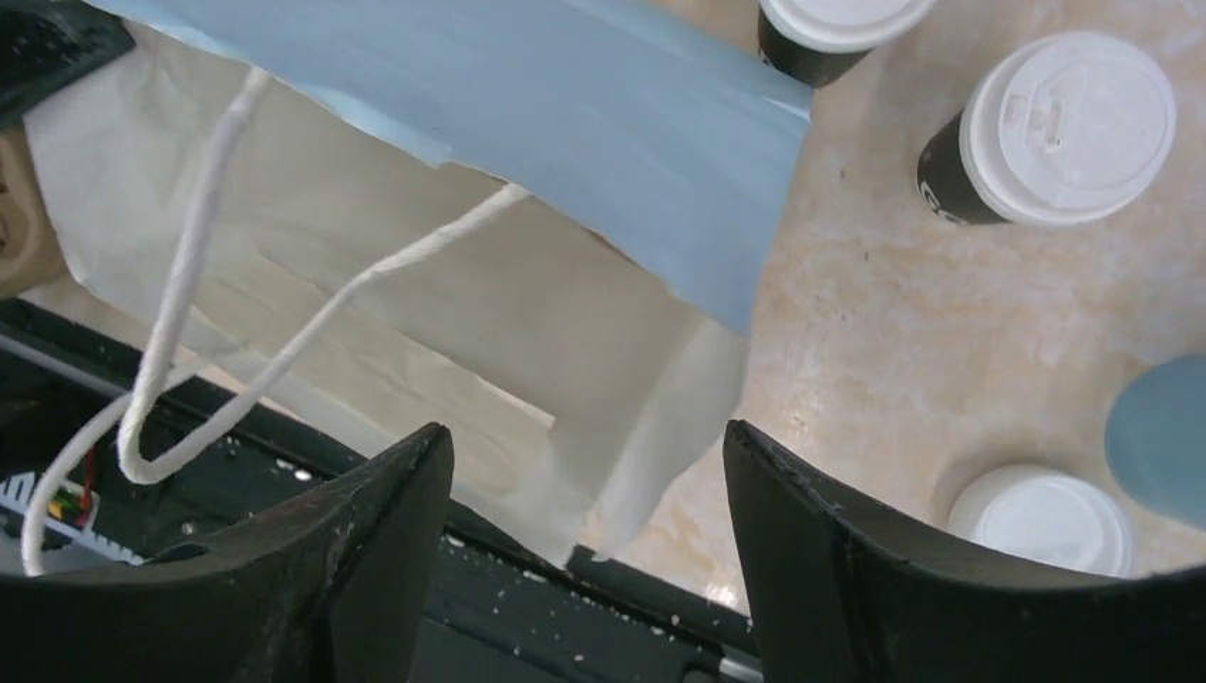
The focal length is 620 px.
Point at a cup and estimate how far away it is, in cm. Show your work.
Location: (1048, 152)
Edge pixels: (984, 77), (1117, 210)
Span in pixels = √((1117 − 984)² + (210 − 77)²) = 188 px
Actual span ≈ 8.6 cm
Depth = focal length × actual span ÷ span in pixels = 620 × 8.6 ÷ 188 = 28.4 cm
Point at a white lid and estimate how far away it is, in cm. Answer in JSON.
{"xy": [1031, 512], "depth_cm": 36.6}
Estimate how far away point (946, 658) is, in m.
0.057
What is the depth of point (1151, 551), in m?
0.397
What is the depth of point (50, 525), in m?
0.483
